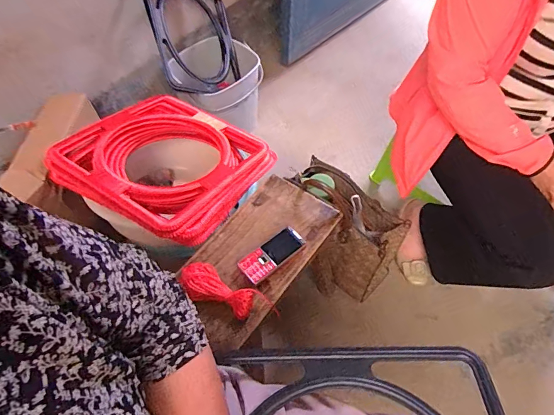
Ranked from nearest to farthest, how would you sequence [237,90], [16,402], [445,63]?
[16,402]
[445,63]
[237,90]

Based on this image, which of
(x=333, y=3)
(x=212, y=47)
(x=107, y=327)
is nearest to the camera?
(x=107, y=327)

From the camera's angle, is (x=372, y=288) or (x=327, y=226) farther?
(x=372, y=288)

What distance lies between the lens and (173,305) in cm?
37.5

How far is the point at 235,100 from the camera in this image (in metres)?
1.14

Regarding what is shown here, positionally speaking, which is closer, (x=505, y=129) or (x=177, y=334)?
(x=177, y=334)

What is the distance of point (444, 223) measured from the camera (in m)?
0.95

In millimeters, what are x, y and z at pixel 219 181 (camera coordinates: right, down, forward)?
(-116, -52, 763)

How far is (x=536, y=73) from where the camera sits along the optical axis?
0.66 metres

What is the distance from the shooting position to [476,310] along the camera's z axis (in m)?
0.94

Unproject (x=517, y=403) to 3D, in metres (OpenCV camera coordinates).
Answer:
(0.532, 0.435, 0.840)

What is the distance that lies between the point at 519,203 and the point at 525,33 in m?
0.38

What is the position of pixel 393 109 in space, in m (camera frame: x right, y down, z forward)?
(0.297, -0.251, 0.968)

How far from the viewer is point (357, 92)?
1.66m

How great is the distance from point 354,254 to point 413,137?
11.47 inches

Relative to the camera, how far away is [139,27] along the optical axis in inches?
42.85

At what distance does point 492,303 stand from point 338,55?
4.082 feet

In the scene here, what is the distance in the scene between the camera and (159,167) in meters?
1.05

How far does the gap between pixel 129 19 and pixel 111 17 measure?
47mm

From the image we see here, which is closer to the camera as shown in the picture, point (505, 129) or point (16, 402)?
point (16, 402)

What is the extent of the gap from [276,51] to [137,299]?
1.43m

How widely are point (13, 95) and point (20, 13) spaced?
0.18m

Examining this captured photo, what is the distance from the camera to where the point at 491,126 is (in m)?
0.70
